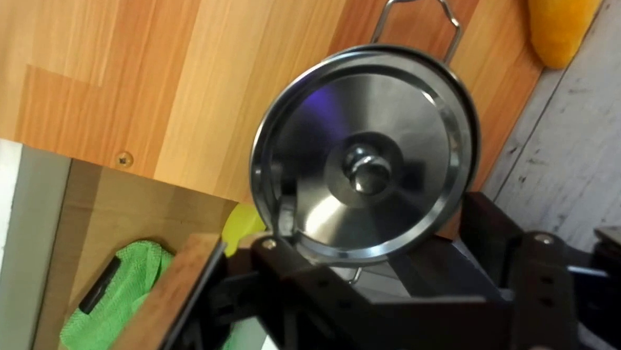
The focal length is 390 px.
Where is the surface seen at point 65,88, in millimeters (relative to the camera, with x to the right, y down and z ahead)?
(-108, -38, 173)

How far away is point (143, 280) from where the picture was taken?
305 mm

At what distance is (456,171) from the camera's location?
178 mm

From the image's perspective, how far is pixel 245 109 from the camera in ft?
0.61

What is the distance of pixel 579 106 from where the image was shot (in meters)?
0.17

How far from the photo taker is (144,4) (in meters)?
0.17

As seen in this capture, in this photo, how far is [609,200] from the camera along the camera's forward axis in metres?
0.15

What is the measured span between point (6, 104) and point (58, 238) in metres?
0.14

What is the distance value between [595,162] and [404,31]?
101mm

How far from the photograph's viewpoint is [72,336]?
299 mm

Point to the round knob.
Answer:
(370, 177)

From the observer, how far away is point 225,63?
179mm

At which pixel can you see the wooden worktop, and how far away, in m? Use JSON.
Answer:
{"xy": [218, 87], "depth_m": 0.182}

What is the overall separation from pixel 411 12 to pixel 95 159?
0.537ft

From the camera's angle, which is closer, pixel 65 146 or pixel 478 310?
pixel 478 310

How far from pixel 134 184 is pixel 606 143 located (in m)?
0.28

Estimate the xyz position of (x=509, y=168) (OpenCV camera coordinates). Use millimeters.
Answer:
(106, -3, 203)

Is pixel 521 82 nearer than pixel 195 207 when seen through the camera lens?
Yes

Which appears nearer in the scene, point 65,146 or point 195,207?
point 65,146
